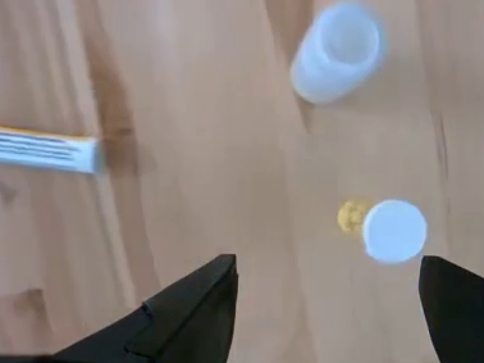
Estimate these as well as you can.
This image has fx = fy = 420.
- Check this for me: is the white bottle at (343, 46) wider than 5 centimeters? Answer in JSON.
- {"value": false}
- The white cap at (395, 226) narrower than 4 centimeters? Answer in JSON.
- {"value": true}
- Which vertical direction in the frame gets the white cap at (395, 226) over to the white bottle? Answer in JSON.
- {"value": "up"}
